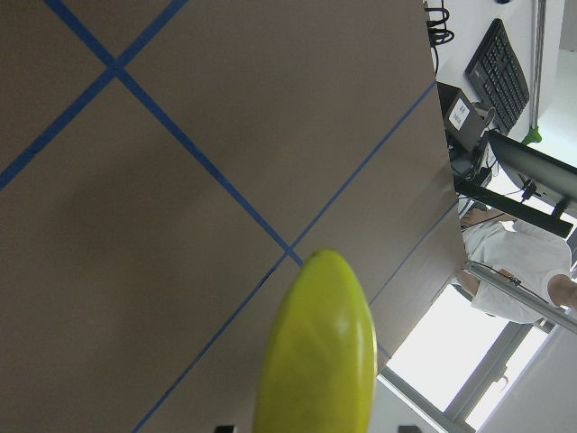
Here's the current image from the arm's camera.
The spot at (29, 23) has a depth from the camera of 0.32 metres.
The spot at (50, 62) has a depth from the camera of 0.34 metres.
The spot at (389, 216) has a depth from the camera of 0.86 metres.
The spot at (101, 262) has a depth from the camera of 0.46 metres.
